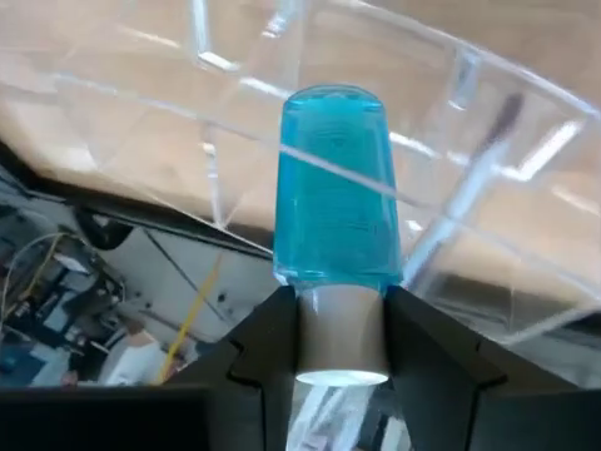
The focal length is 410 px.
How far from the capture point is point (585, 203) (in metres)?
0.18

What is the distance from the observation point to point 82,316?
415.4 centimetres

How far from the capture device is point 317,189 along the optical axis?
0.11 m

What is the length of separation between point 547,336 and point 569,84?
0.18 meters

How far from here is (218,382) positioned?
5.9cm

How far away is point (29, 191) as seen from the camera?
43.4cm

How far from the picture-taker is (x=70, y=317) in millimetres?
4063

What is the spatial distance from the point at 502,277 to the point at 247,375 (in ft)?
0.77

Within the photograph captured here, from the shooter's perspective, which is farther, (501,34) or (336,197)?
(501,34)

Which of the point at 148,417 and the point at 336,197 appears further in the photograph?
the point at 336,197

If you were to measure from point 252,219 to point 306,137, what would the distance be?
21.3 centimetres

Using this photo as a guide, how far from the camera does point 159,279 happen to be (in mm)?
3921

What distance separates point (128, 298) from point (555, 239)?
502.4cm

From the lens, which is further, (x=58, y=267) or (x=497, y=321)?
(x=58, y=267)

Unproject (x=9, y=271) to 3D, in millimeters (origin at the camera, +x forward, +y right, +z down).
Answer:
(3815, -2764, 433)

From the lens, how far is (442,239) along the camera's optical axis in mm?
247

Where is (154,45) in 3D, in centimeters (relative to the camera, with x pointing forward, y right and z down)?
(20.9, -7.5, -9.3)
